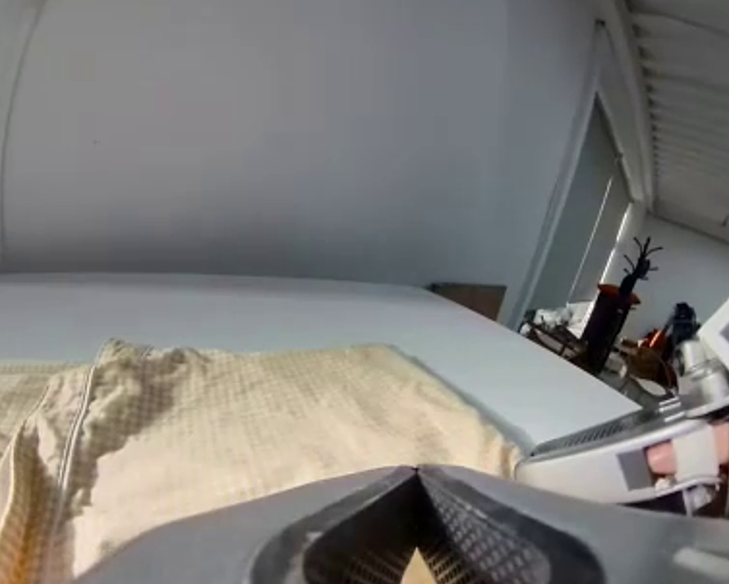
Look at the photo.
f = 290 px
Operator: Estimate the distance from the camera to the point at (633, 120).
Robot: It's roughly 5.9ft from the lens.
Operator: How far is the point at (231, 200) from where the picture was taken?
Robot: Approximately 1.8ft.
Operator: From the camera's viewpoint, is the point at (608, 134) closer in than the point at (207, 283)?
Robot: No
Operator: Is the point at (637, 354) out past 20ft from the camera?
Robot: No
